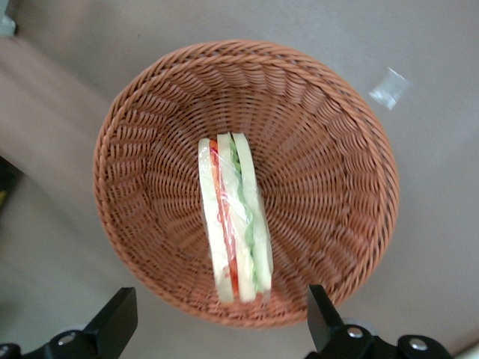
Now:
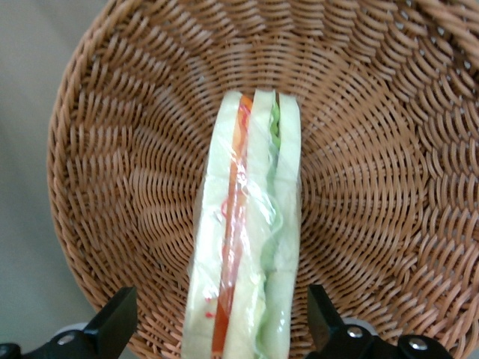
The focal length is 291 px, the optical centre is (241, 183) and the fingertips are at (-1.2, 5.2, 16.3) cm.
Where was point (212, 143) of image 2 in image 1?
[200, 179]
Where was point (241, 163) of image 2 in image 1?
[221, 188]
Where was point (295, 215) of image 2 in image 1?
[259, 209]
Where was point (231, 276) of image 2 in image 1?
[232, 252]
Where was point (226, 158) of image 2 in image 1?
[211, 187]
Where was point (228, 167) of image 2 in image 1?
[214, 192]
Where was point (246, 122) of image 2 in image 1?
[217, 159]
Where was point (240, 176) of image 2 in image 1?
[222, 196]
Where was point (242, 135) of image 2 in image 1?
[217, 169]
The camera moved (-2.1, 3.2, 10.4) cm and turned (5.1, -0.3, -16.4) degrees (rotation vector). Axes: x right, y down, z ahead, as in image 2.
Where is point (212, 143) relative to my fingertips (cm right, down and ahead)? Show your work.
Same point in image 1: (200, 179)
Lens distortion: small
With the camera's turn undone = (200, 179) rotated by (-5.1, 0.3, 16.4) degrees = (201, 193)
Disparity in y = 193 − 143 = 50 px
Pixels from centre = 193 − 183 = 10 px
Depth = (focal length × move down − pixels from centre × move ahead) / disparity = (291 × 3.2 − 10 × 10.4) / 50 = (931.2 − 104) / 50 = 827.2 / 50 = 16.5 cm
Right of the camera = (x − centre x) × depth / focal length = (212 − 241) × 16.5 / 291 = -1.6 cm
Down from the camera = (y − centre y) × depth / focal length = (143 − 183) × 16.5 / 291 = -2.3 cm
Offset = (right, down, depth) − fingertips = (-1.6, -2.3, 16.5) − (-1.2, 5.2, 16.3) = (-0.4, -7.5, 0.2) cm
Would closing now pinch that exact spot? no
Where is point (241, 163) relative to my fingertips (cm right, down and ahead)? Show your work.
Same point in image 1: (221, 188)
Lens distortion: small
With the camera's turn undone = (221, 188) rotated by (-5.1, 0.3, 16.4) degrees = (218, 208)
Disparity in y = 208 − 163 = 45 px
Pixels from centre = 208 − 183 = 25 px
Depth = (focal length × move down − pixels from centre × move ahead) / disparity = (291 × 3.2 − 25 × 10.4) / 45 = (931.2 − 260) / 45 = 671.2 / 45 = 14.9 cm
Right of the camera = (x − centre x) × depth / focal length = (241 − 241) × 14.9 / 291 = 0.0 cm
Down from the camera = (y − centre y) × depth / focal length = (163 − 183) × 14.9 / 291 = -1.0 cm
Offset = (right, down, depth) − fingertips = (0.0, -1.0, 14.9) − (-1.2, 5.2, 16.3) = (1.2, -6.2, -1.4) cm
Would closing now pinch that exact spot? no
